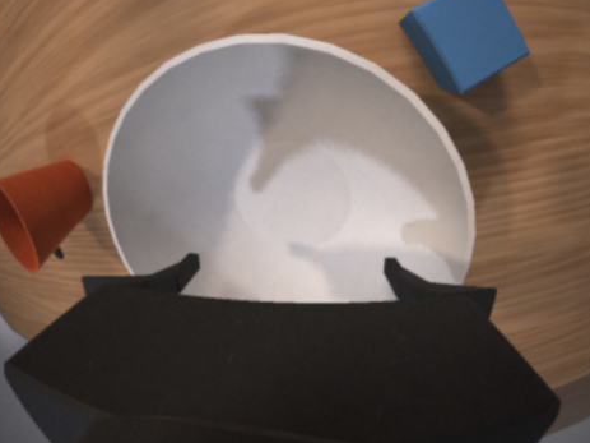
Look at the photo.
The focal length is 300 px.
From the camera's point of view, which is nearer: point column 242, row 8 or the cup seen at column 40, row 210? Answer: Point column 242, row 8.
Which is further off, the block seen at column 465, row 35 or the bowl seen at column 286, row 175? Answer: The bowl.
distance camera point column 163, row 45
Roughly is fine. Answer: 15 centimeters.
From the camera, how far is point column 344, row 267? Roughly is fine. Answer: 19 centimeters.
